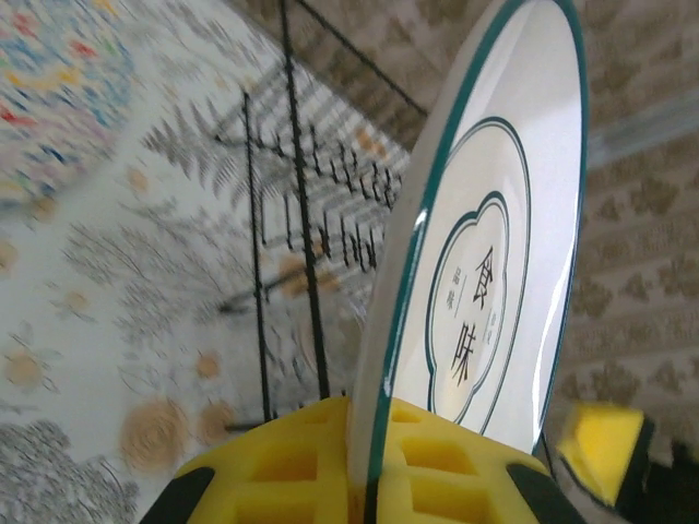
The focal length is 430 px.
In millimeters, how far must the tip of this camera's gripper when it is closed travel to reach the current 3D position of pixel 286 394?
256

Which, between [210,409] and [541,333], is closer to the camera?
[541,333]

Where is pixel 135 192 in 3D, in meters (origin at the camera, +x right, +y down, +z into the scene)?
(-0.145, -0.047, 0.281)

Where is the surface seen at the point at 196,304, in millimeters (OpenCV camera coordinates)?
(-109, 29, 293)

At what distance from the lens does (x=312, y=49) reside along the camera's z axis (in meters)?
0.526

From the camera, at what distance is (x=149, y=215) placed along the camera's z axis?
0.284 metres

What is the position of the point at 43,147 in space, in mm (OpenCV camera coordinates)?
(-167, -62, 227)

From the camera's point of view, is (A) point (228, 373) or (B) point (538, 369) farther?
(A) point (228, 373)

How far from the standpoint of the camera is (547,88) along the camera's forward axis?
0.473 ft

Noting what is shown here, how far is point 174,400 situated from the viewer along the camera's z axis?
26.1 cm

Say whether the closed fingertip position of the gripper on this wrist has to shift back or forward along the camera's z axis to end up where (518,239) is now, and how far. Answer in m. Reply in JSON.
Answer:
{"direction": "forward", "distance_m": 0.084}

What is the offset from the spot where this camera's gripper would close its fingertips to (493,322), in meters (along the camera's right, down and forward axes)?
(0.056, -0.010, 0.081)

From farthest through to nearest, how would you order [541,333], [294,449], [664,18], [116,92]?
1. [664,18]
2. [116,92]
3. [541,333]
4. [294,449]

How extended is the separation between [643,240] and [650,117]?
20.6cm

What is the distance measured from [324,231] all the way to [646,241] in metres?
0.563

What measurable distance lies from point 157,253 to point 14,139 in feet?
0.318

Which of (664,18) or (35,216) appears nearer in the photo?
(35,216)

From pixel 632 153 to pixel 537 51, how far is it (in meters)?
0.751

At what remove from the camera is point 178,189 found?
0.309 meters

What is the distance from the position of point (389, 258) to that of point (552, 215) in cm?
15.7

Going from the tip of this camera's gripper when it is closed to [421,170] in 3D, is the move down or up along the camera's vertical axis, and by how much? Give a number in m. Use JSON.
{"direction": "up", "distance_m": 0.048}

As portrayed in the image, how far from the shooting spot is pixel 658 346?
2.112 feet

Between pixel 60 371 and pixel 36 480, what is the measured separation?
5.0 cm

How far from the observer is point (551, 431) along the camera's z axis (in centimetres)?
70.6

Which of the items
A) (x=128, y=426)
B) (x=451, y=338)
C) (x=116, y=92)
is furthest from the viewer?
(x=116, y=92)

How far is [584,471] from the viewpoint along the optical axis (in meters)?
0.247

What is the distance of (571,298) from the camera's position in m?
0.734
